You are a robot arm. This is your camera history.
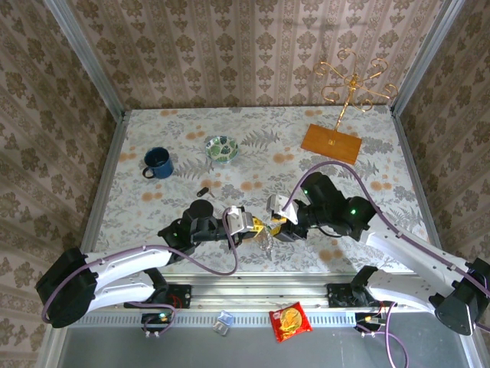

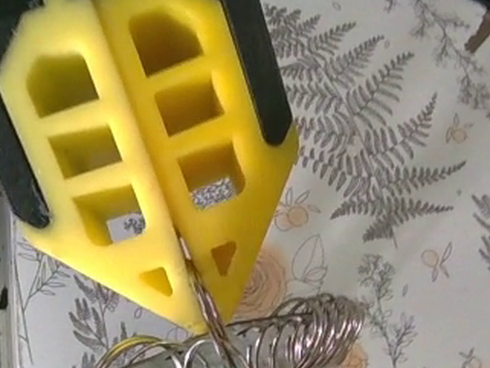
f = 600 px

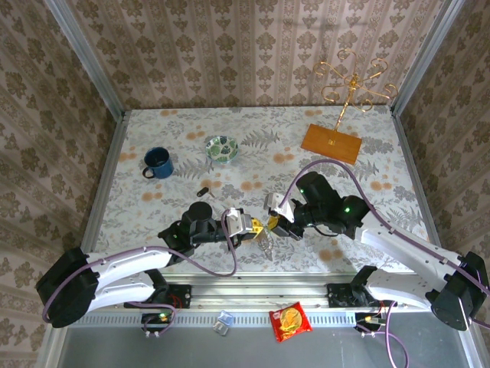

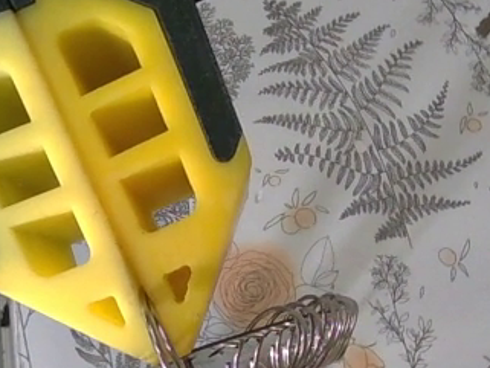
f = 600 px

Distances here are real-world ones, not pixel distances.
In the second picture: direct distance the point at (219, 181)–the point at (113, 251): 26 mm
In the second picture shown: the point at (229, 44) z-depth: 101 mm
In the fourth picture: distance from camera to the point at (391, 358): 264 mm
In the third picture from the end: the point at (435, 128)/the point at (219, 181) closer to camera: The point at (219, 181)
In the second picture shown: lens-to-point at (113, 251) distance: 101 mm
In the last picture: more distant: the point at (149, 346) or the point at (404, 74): The point at (404, 74)
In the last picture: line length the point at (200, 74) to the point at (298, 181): 211 mm
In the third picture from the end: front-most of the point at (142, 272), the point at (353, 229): The point at (142, 272)
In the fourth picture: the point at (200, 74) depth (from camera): 94 mm
